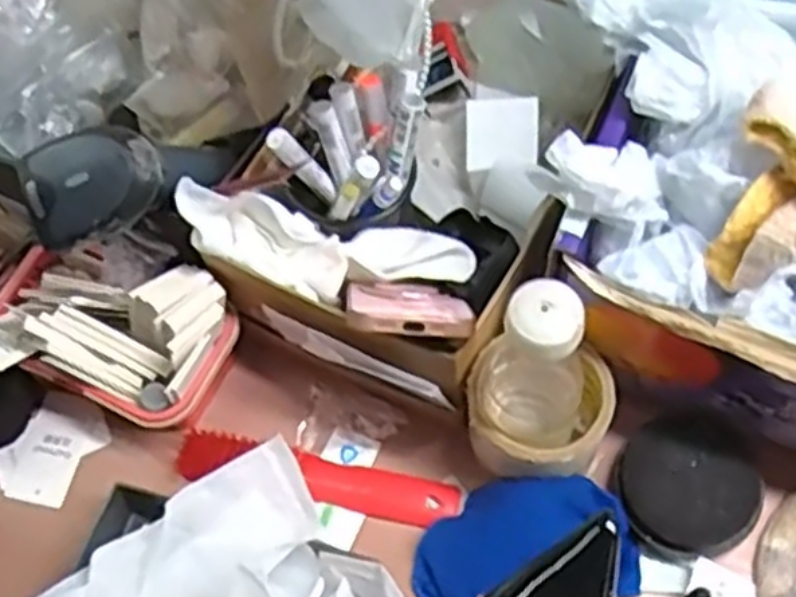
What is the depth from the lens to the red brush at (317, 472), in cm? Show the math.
Opposite edges: (179, 450), (460, 508)
Physical size across the line of sight ~ 19.1 cm
Apparent size = sqrt((460 - 179)**2 + (508 - 450)**2) = 287 px
Focal length ~ 920 px
Distance from the camera = focal length * physical size / apparent size = 920 * 19.1 / 287 = 61.2 cm
